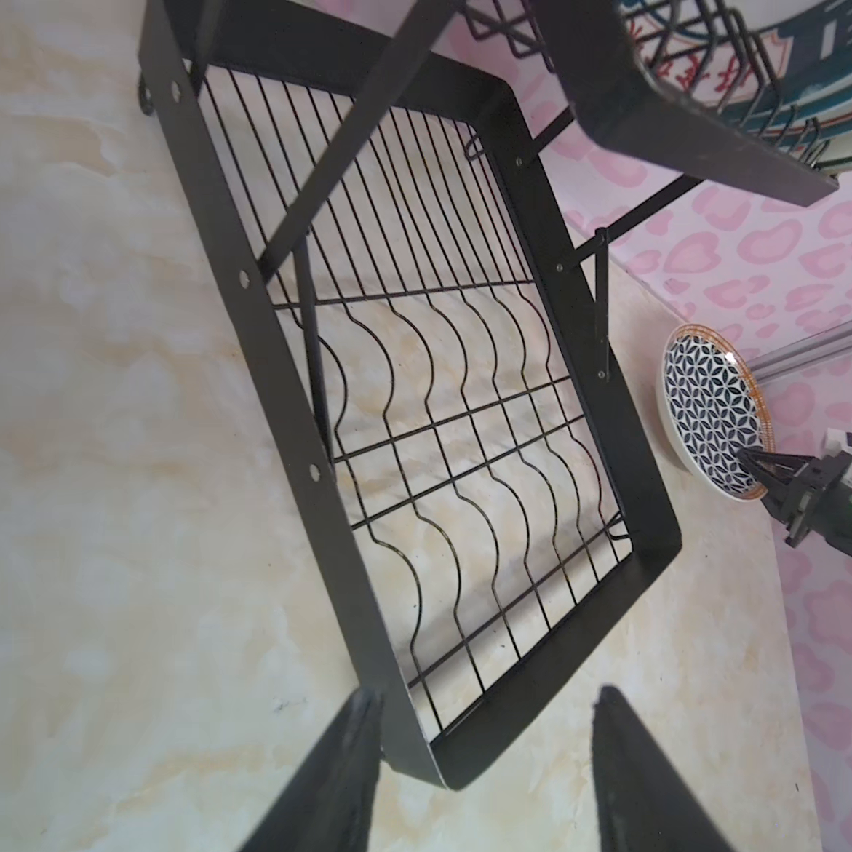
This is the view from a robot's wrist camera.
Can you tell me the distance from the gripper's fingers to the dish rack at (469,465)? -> About 266 mm from the dish rack at (469,465).
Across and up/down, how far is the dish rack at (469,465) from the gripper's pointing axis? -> It's 12 mm to the left and 92 mm down in the gripper's frame.
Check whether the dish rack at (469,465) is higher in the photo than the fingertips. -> Yes.
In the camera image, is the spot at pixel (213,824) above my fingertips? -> No.
